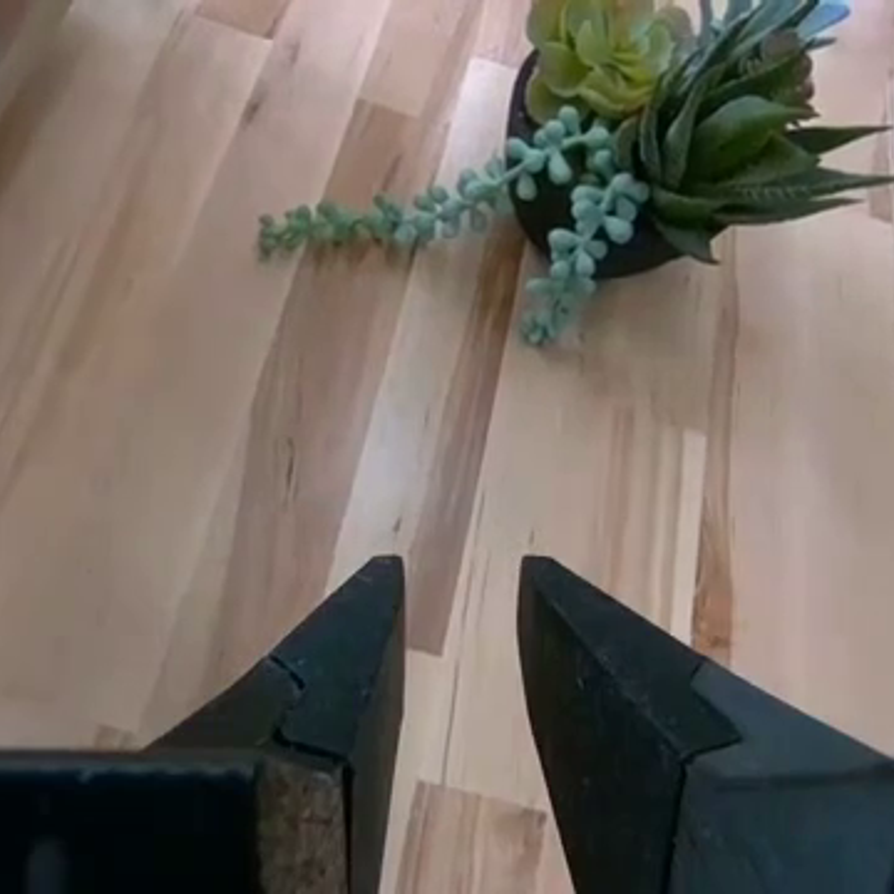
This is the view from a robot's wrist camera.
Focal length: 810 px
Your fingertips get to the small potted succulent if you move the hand 7.8 cm right, 6.0 cm up and 18.8 cm forward.
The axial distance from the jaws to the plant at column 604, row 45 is 22.5 cm.
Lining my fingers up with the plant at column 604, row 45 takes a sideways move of 6.4 cm right.
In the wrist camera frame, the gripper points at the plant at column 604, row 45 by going up.
